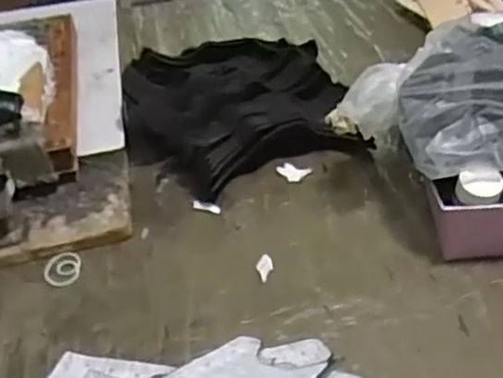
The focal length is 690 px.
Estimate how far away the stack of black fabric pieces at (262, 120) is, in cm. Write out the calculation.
Edge pixels: (134, 163), (370, 141)
True span ≈ 26.4 cm
Apparent span = √((370 − 134)² + (163 − 141)²) = 237 px
Distance from the camera = focal length × true span ÷ apparent span = 690 × 26.4 ÷ 237 = 76.9 cm
